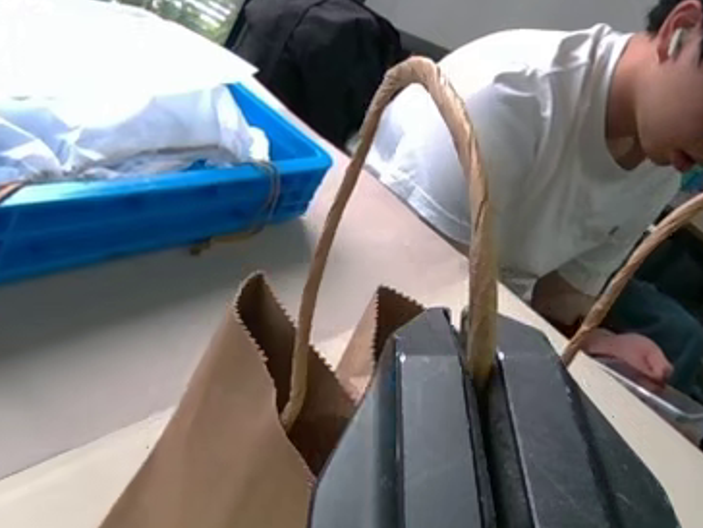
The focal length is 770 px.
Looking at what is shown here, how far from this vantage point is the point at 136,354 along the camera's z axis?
0.399m

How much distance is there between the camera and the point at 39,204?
361 mm

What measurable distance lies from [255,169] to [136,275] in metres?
0.110

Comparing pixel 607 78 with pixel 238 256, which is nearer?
pixel 238 256

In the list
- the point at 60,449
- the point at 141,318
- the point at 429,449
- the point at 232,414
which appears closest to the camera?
the point at 429,449

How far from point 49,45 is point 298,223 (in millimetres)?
227

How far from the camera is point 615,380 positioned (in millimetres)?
725

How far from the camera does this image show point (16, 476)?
0.307 meters

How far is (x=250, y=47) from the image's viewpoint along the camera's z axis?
1.052m

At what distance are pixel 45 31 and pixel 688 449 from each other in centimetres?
61.1

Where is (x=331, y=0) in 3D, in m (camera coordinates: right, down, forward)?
(-0.026, -0.351, 1.043)

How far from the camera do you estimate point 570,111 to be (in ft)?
2.859

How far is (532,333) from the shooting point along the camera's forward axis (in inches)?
3.28

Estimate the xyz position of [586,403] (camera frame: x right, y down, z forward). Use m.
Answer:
(0.023, 0.014, 0.074)

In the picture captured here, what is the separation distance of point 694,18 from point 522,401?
82.2cm

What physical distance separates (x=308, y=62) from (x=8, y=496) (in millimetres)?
778

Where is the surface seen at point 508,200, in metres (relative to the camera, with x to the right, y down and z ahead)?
(0.186, -0.074, 0.897)

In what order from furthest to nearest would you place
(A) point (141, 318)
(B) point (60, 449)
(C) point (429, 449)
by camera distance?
(A) point (141, 318)
(B) point (60, 449)
(C) point (429, 449)

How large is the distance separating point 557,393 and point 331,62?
3.148 feet

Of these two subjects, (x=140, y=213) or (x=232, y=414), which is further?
(x=140, y=213)

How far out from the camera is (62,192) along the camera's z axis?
379 millimetres

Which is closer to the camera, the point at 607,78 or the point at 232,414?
the point at 232,414

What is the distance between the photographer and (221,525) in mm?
177
